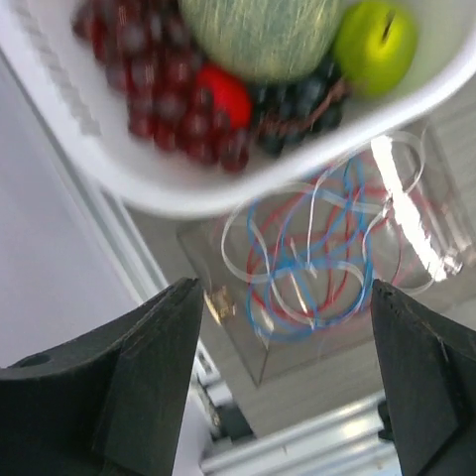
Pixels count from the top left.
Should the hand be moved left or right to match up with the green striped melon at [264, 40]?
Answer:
left
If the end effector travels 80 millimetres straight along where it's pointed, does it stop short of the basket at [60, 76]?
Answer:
yes
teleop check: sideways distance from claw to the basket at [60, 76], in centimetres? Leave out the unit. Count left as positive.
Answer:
14.2
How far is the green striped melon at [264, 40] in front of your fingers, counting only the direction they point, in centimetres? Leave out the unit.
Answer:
18.4
